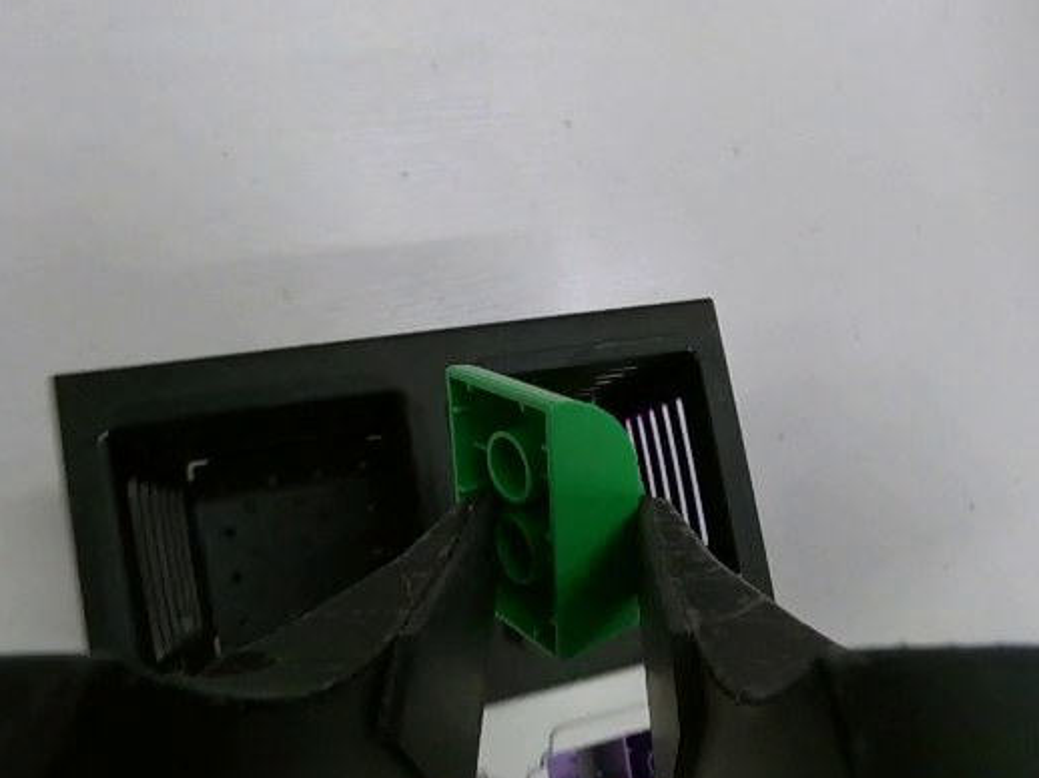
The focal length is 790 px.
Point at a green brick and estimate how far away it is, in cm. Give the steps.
Pixel: (552, 452)
Endpoints: (540, 389), (563, 657)
Apparent size = √((563 - 540)² + (657 - 389)²) = 269 px
Actual size ≈ 4.7 cm
Depth = focal length × actual size / apparent size = 790 × 4.7 / 269 = 13.8 cm
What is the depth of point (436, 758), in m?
0.10
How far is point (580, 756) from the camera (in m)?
0.29
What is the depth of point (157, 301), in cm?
32.3
